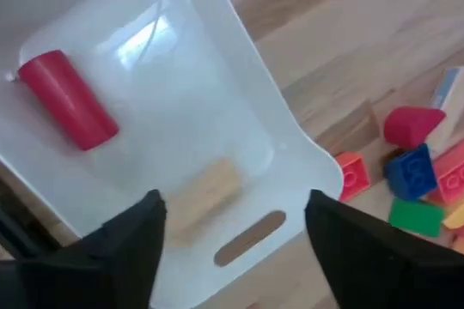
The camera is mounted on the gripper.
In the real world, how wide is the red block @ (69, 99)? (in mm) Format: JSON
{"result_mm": 27}

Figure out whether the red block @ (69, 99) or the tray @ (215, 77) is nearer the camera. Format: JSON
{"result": "red block"}

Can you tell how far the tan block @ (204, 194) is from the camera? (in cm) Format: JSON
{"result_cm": 23.6}

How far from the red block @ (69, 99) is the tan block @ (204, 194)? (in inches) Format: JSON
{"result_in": 4.9}

